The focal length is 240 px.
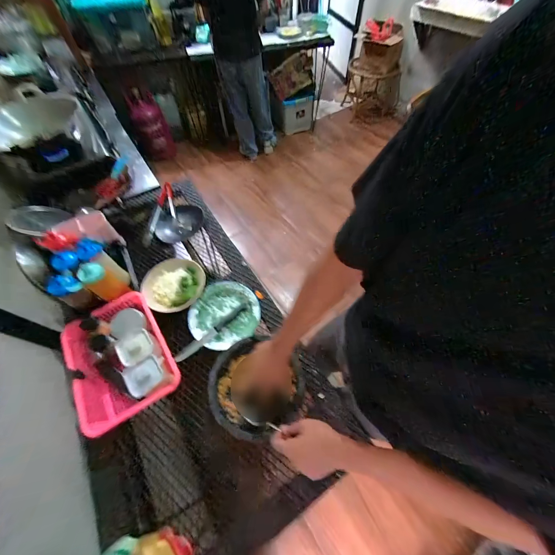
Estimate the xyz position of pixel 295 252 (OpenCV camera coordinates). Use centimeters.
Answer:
(14.2, -20.0, 190.9)

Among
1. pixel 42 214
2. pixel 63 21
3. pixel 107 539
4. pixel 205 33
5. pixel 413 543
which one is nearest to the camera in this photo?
pixel 107 539

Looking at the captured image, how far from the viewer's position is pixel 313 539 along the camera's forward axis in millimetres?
1029

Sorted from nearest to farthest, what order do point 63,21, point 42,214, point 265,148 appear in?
point 42,214, point 63,21, point 265,148

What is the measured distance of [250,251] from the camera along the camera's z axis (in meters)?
1.86

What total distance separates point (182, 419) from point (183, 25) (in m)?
2.45

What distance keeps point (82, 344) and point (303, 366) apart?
60.6 cm

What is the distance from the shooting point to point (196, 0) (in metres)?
1.54

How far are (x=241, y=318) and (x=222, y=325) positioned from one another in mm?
60

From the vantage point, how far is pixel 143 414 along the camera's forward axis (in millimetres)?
619

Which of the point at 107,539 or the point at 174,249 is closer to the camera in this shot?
the point at 107,539

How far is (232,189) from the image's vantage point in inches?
83.87

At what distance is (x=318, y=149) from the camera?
8.250 ft

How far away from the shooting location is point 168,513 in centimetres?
51.7

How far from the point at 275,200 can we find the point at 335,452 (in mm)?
2014

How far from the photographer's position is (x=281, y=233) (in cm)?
196.6

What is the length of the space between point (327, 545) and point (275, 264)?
152.9cm

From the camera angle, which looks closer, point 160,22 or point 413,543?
point 413,543

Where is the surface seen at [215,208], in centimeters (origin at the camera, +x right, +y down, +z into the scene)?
(-53.1, -58.6, 202.7)

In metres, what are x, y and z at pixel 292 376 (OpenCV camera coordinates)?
(0.037, 0.249, 0.595)

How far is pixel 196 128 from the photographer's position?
239.4 cm

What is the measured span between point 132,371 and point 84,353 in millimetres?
171

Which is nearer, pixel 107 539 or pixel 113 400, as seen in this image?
pixel 107 539
